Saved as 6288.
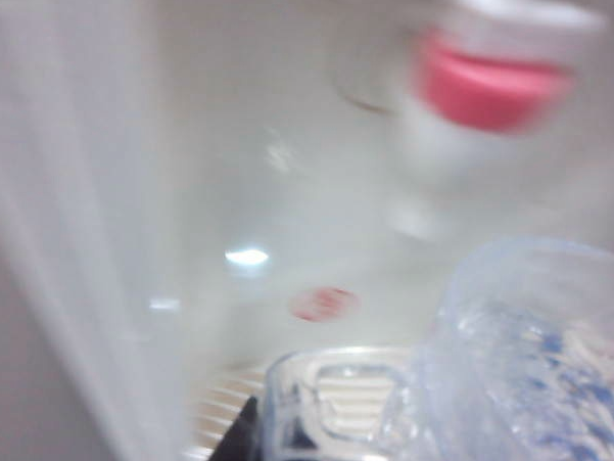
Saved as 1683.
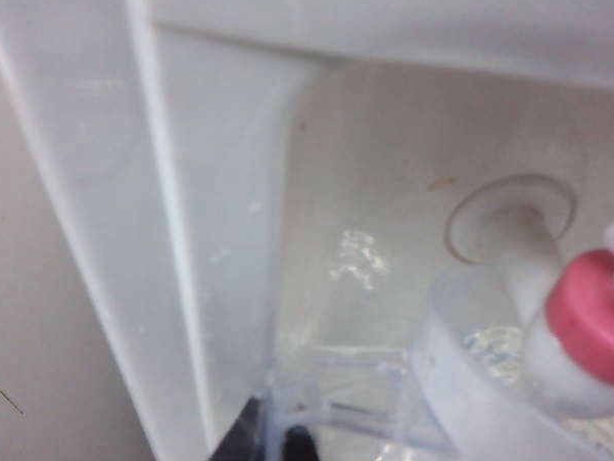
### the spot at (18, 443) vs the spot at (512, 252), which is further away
the spot at (18, 443)

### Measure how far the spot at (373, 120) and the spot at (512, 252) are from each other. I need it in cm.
around 4.8cm

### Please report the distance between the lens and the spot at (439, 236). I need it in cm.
around 13.0cm

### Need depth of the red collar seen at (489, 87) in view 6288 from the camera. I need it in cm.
around 7.6cm

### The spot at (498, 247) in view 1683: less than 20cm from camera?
yes

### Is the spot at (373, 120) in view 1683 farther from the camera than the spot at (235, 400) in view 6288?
no

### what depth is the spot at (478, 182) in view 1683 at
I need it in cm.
around 12.1cm

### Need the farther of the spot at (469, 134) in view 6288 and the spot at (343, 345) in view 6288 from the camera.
the spot at (343, 345) in view 6288

